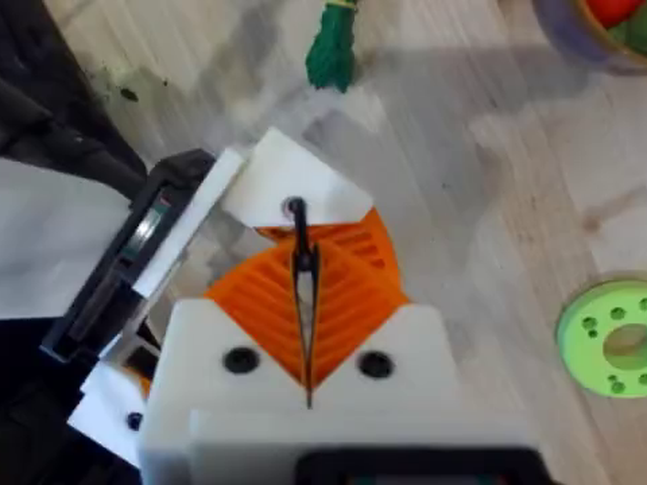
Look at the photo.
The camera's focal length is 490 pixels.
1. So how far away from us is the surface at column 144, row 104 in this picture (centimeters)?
Maybe 37.2 centimeters.
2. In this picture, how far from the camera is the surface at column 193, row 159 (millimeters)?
Depth: 202 millimeters.
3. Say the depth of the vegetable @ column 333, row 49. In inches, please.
It's roughly 12.6 inches from the lens.
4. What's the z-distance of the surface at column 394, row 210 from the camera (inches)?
Its depth is about 14.7 inches.
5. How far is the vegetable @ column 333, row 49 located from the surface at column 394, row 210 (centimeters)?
roughly 12.4 centimeters
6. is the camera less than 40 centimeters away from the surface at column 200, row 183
yes
